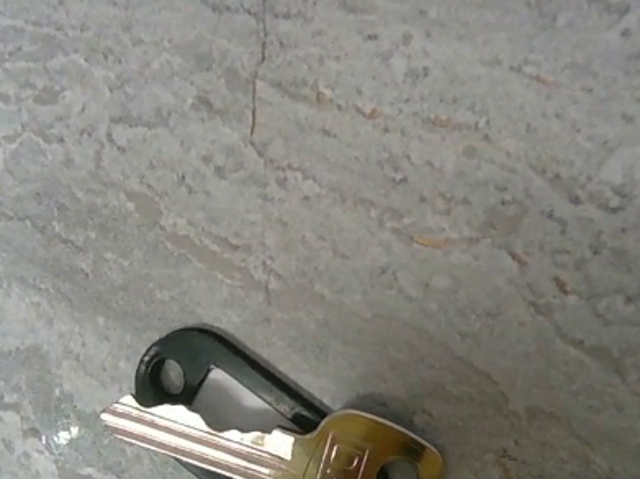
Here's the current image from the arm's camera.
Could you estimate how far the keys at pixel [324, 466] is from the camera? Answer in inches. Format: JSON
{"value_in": 3.7}
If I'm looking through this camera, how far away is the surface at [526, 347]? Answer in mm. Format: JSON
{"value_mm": 86}
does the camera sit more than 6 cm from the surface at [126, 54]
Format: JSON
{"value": true}
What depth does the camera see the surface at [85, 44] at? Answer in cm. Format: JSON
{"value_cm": 11.3}
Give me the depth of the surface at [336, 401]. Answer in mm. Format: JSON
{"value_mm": 97}
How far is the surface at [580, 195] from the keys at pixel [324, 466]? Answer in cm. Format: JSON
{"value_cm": 5.3}
